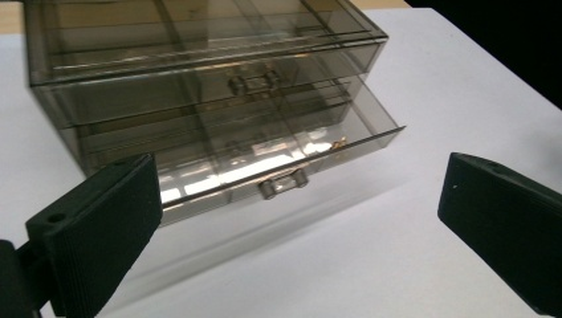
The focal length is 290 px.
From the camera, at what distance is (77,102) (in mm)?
151

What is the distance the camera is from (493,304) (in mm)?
228

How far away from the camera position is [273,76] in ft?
0.638

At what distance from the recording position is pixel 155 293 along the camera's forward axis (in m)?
0.184

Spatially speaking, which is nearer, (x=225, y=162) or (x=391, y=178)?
(x=225, y=162)

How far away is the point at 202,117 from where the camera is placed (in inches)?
8.58

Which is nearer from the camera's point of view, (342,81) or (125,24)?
(125,24)

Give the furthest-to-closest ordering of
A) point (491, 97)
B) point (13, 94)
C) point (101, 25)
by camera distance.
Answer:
1. point (491, 97)
2. point (13, 94)
3. point (101, 25)

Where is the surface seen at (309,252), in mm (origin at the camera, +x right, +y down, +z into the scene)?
(22, 71, 221)

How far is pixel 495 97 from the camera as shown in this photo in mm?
403

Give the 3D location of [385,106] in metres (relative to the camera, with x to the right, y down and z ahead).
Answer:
(0.122, -0.062, 0.339)

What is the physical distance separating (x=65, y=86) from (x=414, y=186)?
0.280m

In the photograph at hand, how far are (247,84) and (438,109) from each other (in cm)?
27.7

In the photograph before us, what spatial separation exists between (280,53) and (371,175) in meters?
0.149

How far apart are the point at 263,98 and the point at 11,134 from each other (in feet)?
0.664

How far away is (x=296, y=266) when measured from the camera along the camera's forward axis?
0.212 metres

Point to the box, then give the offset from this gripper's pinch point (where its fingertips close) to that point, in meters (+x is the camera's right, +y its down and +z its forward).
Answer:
(165, 73), offset (-0.075, -0.056, 0.048)

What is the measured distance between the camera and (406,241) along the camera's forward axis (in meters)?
0.242
